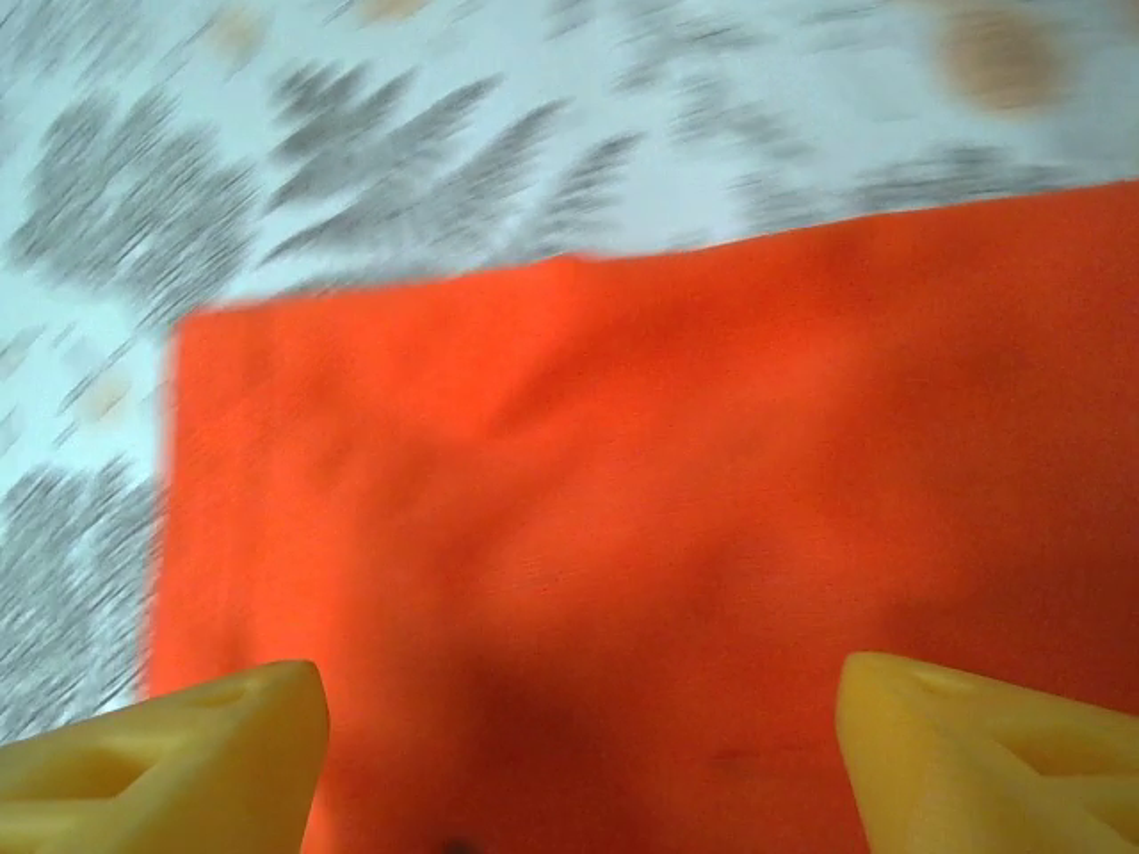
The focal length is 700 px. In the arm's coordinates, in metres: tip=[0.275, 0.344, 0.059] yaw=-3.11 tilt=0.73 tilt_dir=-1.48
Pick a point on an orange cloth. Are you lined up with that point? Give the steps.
Orange cloth: at (579, 516)
Going straight down, the gripper lands at: (592, 676)
Error right in the image: about -0.001 m
Error up in the image: about 0.029 m
Image right, in the arm's axes = (cos(yaw), sin(yaw)) = (cos(-3.11), sin(-3.11)) = (-1.000, -0.032)
Image up, in the arm's axes = (-sin(yaw), cos(yaw)) = (0.032, -1.000)
Move = error right * image right + error up * image up = -0.001 * (-1.000, -0.032) + 0.029 * (0.032, -1.000) = (0.002, -0.029) m
Target = tip + move = (0.275, 0.344) + (0.002, -0.029) = (0.277, 0.315) m
Distance to move = sqrt(0.002^2 + (-0.029)^2) = 0.029 m
Lined up (within 0.02 m)? 0.029 >= 0.02, so no
